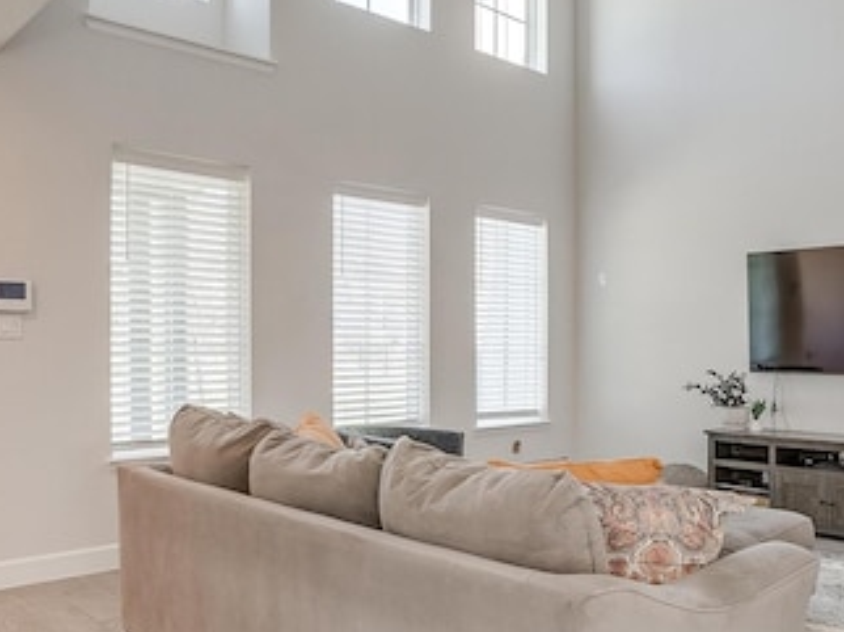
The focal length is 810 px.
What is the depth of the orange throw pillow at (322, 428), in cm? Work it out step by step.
Edges: (296, 422), (346, 443)
Physical size ≈ 21.7 cm
Size in the image = sqrt((346 - 296)^2 + (443 - 422)^2) = 54 px
Distance = focal length * physical size / size in the image = 810 * 21.7 / 54 = 325.5 cm
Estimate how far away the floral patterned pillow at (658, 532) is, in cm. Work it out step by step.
Edges: (591, 501), (754, 504)
Physical size ≈ 36.2 cm
Size in the image = sqrt((754 - 591)^2 + (504 - 501)^2) = 163 px
Distance = focal length * physical size / size in the image = 810 * 36.2 / 163 = 179.9 cm
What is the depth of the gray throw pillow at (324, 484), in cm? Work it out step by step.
Edges: (249, 462), (379, 488)
Physical size ≈ 36.9 cm
Size in the image = sqrt((379 - 249)^2 + (488 - 462)^2) = 133 px
Distance = focal length * physical size / size in the image = 810 * 36.9 / 133 = 224.7 cm
